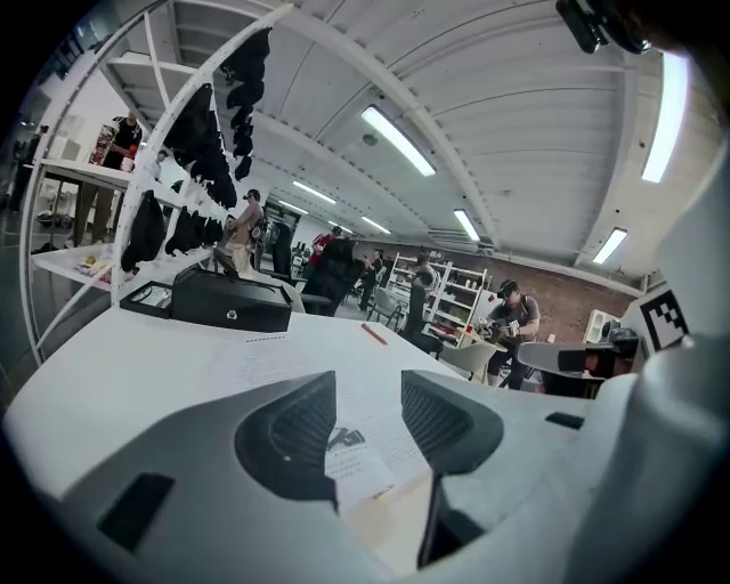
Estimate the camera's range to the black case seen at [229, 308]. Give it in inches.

10.7 in or so.

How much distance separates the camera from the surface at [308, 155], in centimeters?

Estimated at 280.4 cm.

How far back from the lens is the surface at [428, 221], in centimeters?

Around 440.6 cm.

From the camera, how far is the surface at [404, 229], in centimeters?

That's 499.3 cm.

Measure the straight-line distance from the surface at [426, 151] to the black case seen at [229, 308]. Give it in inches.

The distance is about 110.6 in.

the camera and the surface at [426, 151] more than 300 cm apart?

No

